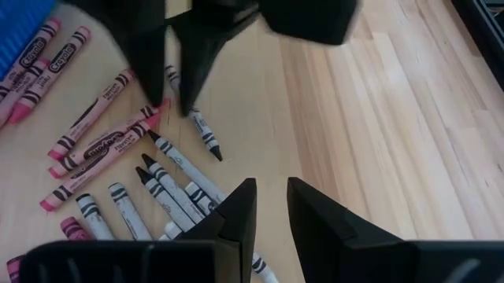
fingertip aim correction toward the pinkish-red crayon near (35, 93) ... left by 162 mm / up by 26 mm
finger alignment to the blue basket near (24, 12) ... left by 181 mm / up by 80 mm
finger-to-silvery-grey crayon near (120, 196) gap ... 110 mm
